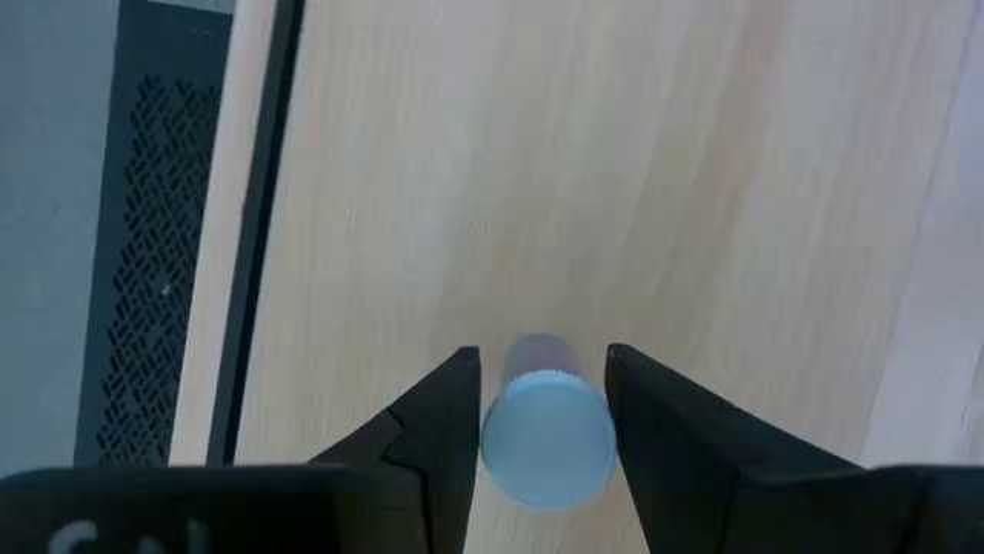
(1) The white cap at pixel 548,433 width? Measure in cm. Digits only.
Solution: 2.5
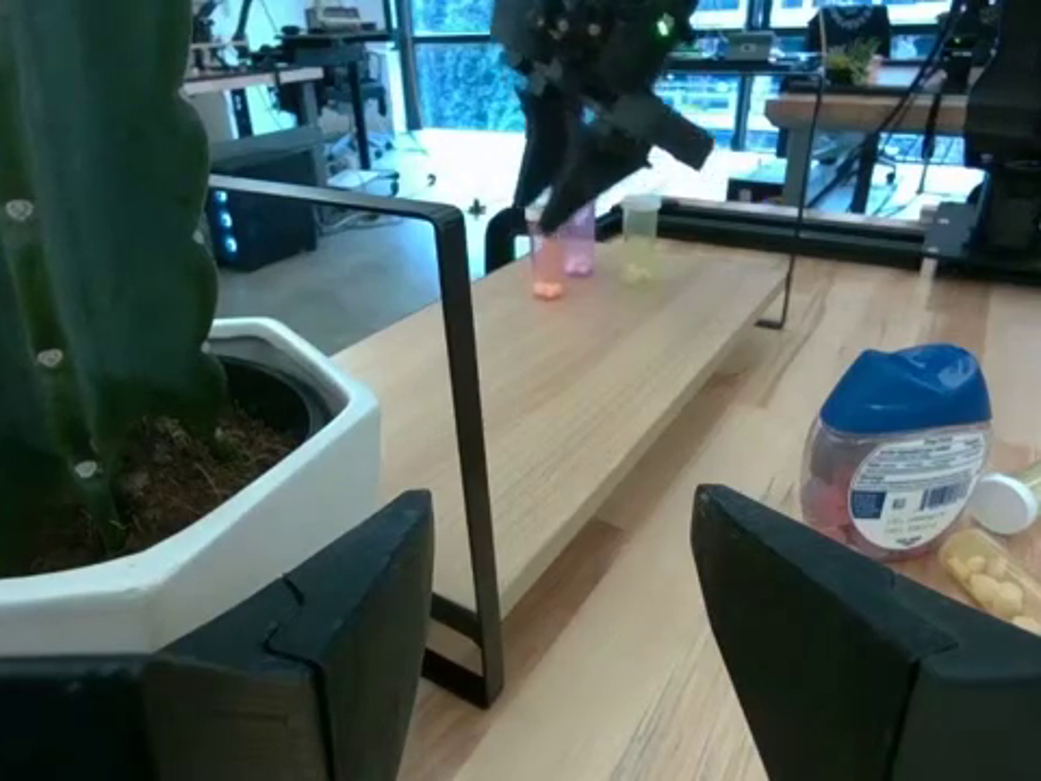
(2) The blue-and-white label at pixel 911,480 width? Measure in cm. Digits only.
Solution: 5.1
